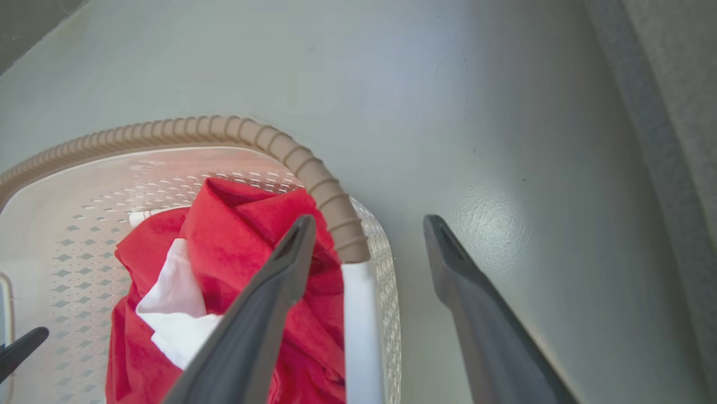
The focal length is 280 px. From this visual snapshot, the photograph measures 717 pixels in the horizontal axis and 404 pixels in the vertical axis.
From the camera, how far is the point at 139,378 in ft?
0.648
